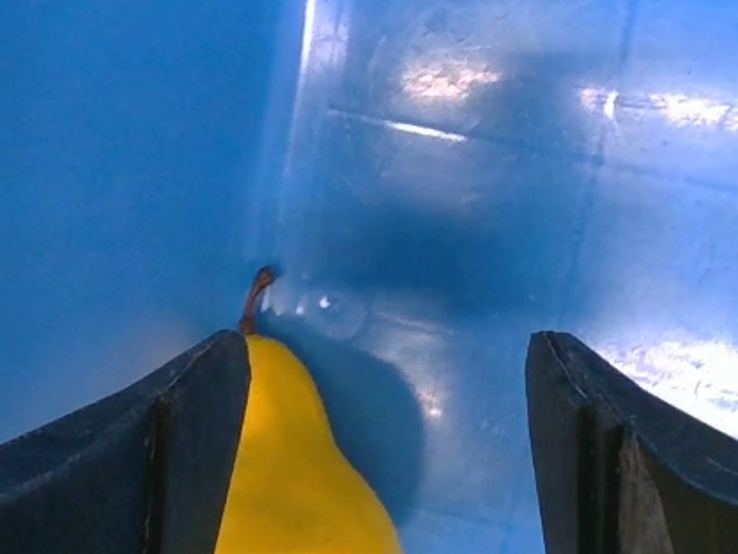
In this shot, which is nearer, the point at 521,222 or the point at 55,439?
the point at 55,439

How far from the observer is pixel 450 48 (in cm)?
19.7

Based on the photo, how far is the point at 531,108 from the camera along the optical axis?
0.196 metres

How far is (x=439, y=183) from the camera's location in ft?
0.672

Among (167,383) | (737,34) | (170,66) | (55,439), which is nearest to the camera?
(55,439)

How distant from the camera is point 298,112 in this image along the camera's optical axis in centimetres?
20.7

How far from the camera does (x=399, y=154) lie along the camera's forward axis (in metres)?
0.205

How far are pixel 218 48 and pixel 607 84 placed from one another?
0.317 ft

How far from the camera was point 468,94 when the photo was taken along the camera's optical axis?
0.199 m

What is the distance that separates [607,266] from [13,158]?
14.3 centimetres

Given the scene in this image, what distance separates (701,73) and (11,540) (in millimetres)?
182

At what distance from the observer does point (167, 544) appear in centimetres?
10.3

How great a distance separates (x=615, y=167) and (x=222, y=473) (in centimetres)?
12.6

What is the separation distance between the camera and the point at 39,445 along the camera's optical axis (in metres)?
0.092

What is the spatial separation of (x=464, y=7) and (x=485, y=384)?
0.102 m

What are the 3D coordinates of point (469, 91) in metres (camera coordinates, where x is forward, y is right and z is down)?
(0.198, 0.027, -0.049)

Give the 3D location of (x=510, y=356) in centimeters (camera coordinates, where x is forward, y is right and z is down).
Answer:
(21.2, 4.0, 2.2)

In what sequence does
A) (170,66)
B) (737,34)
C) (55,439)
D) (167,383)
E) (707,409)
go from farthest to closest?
1. (707,409)
2. (737,34)
3. (170,66)
4. (167,383)
5. (55,439)

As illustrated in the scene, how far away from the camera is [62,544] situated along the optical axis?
0.240 ft

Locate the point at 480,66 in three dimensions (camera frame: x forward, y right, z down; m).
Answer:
(0.197, 0.029, -0.055)

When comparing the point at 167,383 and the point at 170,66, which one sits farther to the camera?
the point at 170,66

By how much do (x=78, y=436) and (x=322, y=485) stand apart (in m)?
0.100

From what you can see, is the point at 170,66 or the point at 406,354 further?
the point at 406,354
